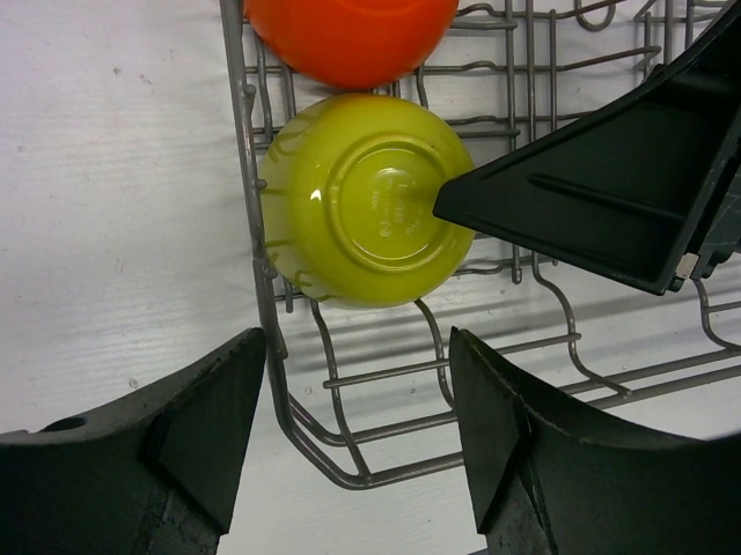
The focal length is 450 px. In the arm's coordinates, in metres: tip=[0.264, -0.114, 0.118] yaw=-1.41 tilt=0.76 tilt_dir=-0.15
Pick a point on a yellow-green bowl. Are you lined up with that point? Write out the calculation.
Yellow-green bowl: pixel (356, 168)
Spot straight below the gripper: (305, 300)
Gap right in the image ≈ 0.014 m
Gap up in the image ≈ 0.066 m
Image right, in the arm's axes = (cos(yaw), sin(yaw)) = (cos(-1.41), sin(-1.41)) = (0.160, -0.987)
Image up, in the arm's axes = (-sin(yaw), cos(yaw)) = (0.987, 0.160)
Move = gap right · image right + gap up · image up = 0.014 · (0.160, -0.987) + 0.066 · (0.987, 0.160) = (0.067, -0.003) m
Target = tip + move = (0.264, -0.114) + (0.067, -0.003) = (0.331, -0.117) m
Length of the move = √(0.067² + (-0.003)²) = 0.067 m
Lined up (within 0.02 m)? 0.067 ≥ 0.02, so no
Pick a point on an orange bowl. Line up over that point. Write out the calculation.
Orange bowl: pixel (345, 43)
Spot straight below the gripper: (305, 300)
Gap right in the image ≈ 0.013 m
Gap up in the image ≈ 0.122 m
Image right, in the arm's axes = (cos(yaw), sin(yaw)) = (cos(-1.41), sin(-1.41)) = (0.160, -0.987)
Image up, in the arm's axes = (-sin(yaw), cos(yaw)) = (0.987, 0.160)
Move = gap right · image right + gap up · image up = 0.013 · (0.160, -0.987) + 0.122 · (0.987, 0.160) = (0.122, 0.007) m
Target = tip + move = (0.264, -0.114) + (0.122, 0.007) = (0.386, -0.107) m
Length of the move = √(0.122² + 0.007²) = 0.122 m
Lined up to begin with (within 0.02 m)? 0.122 ≥ 0.02, so no
